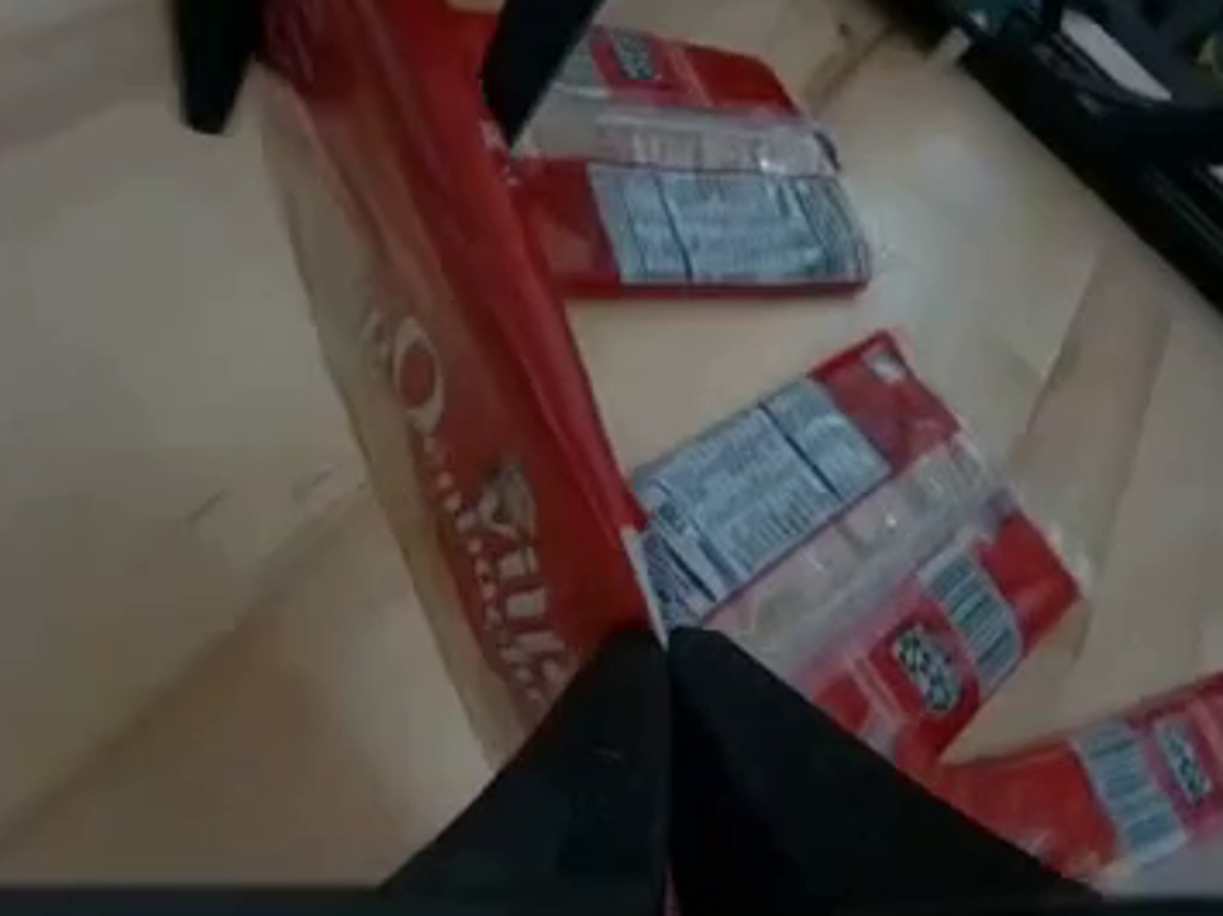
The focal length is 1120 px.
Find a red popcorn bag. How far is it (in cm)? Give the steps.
Position in the image: (845, 545)
Opposite edges: (730, 417), (968, 717)
Span in pixels = √((968 - 730)² + (717 - 417)²) = 383 px
Physical span ≈ 10.0 cm
Depth = focal length · physical span / span in pixels = 1120 · 10.0 / 383 = 29.2 cm
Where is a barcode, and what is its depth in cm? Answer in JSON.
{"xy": [1111, 752], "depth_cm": 30.5}
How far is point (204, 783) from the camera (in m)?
0.202
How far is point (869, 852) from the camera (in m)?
0.063
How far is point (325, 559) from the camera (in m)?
0.236
